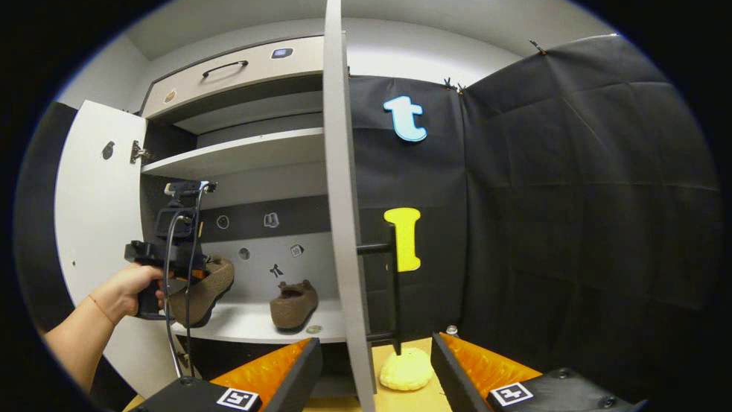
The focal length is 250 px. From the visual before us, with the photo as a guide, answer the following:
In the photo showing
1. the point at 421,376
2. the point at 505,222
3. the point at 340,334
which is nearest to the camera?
the point at 340,334

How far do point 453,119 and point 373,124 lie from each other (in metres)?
0.47

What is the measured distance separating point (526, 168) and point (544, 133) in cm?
18.5

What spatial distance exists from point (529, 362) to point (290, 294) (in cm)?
104.3

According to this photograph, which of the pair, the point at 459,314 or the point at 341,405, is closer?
the point at 341,405

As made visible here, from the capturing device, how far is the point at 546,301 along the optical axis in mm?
656

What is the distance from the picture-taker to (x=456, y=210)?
3.863 feet

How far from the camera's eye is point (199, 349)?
467mm

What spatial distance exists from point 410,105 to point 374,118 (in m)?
0.22

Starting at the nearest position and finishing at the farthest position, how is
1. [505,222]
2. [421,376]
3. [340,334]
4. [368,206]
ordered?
[340,334] → [421,376] → [505,222] → [368,206]

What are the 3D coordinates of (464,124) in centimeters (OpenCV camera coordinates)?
(53.6, -52.6, 118.7)

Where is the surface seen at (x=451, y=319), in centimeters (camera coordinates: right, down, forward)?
(49.7, 72.6, 117.1)

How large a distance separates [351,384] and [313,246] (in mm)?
458

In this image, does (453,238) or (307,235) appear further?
(453,238)

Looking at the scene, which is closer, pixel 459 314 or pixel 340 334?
pixel 340 334

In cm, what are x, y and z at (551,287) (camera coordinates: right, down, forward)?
(69.5, 31.6, 64.6)

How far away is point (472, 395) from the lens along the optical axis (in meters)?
0.06

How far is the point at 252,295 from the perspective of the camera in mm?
669

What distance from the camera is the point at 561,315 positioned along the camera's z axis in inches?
22.38

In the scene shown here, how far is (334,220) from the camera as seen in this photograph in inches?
6.39

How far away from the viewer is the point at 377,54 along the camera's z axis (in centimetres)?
121.4

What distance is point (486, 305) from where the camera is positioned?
3.258ft

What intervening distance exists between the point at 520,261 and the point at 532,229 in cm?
16.8
